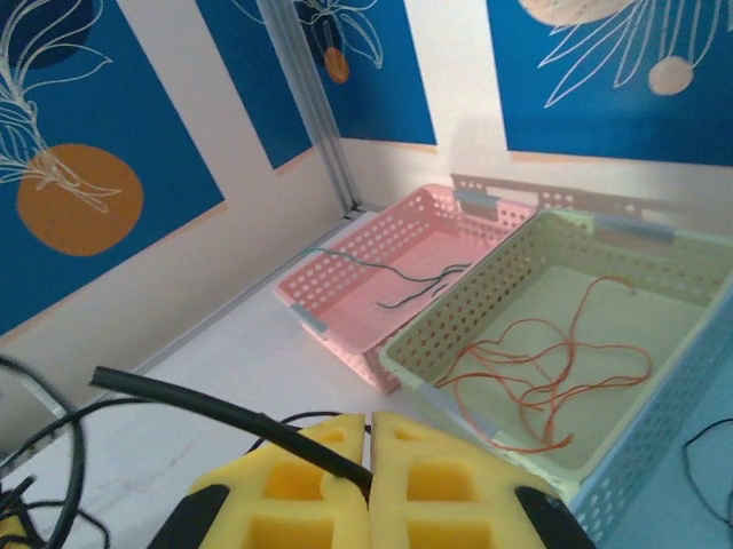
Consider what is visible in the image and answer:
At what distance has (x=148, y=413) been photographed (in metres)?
0.598

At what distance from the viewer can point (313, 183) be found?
90.0cm

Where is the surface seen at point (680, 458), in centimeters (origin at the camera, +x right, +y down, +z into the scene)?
(24.9, 14.4, 35.0)

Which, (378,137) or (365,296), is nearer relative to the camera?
(365,296)

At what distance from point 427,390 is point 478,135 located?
0.394 metres

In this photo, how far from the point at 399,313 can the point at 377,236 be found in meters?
0.133

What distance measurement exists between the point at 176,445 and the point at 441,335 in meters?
0.342

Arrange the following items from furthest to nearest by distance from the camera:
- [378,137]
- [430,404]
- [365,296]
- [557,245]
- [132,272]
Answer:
1. [378,137]
2. [132,272]
3. [365,296]
4. [557,245]
5. [430,404]

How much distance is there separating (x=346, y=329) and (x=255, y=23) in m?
0.541

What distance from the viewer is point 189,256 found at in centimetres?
77.7

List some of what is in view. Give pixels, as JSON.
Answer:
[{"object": "black cable", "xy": [206, 403]}]

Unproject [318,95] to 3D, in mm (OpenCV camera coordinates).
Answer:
(-83, -329, 824)

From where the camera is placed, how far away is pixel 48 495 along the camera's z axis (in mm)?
535

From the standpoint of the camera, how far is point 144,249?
0.726 metres

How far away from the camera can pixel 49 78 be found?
0.593 metres

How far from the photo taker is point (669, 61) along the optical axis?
0.411 meters

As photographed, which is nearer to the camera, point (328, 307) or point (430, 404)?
point (430, 404)

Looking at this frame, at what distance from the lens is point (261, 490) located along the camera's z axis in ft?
0.211
